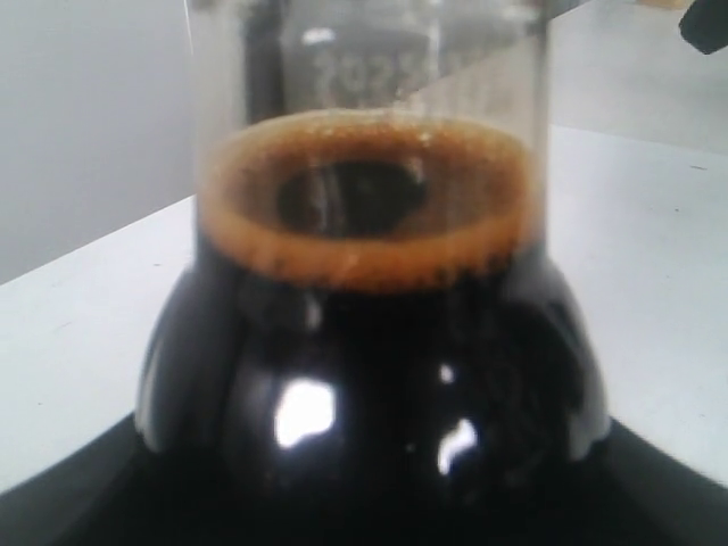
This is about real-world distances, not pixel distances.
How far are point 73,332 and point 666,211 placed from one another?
0.454 m

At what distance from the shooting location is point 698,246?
424mm

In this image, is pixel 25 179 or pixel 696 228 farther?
pixel 25 179

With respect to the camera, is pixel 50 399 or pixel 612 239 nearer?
pixel 50 399

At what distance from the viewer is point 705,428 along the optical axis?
273mm

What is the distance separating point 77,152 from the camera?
0.854m

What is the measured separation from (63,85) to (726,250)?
32.52 inches

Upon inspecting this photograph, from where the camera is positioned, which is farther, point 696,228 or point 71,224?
point 71,224

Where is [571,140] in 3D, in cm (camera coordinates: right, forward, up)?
(22.8, 61.4, 11.7)

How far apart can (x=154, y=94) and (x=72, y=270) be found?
0.572 meters

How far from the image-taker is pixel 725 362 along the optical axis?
0.314 meters

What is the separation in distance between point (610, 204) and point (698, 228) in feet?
0.224

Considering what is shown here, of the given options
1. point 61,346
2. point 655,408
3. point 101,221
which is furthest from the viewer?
point 101,221

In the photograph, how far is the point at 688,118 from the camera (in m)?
0.691

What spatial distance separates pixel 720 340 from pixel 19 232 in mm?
878

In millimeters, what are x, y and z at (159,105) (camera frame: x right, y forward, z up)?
(-320, 892, 226)

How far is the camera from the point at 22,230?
32.86 inches

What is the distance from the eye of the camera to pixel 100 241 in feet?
1.393

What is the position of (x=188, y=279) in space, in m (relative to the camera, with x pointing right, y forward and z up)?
(-0.125, 0.404, -0.023)

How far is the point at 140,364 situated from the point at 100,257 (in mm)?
127

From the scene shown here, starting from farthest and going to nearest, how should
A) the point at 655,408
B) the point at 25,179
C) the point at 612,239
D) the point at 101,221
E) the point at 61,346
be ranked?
the point at 101,221 → the point at 25,179 → the point at 612,239 → the point at 61,346 → the point at 655,408

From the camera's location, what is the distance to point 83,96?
0.830 m

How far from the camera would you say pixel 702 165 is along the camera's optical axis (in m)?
0.552
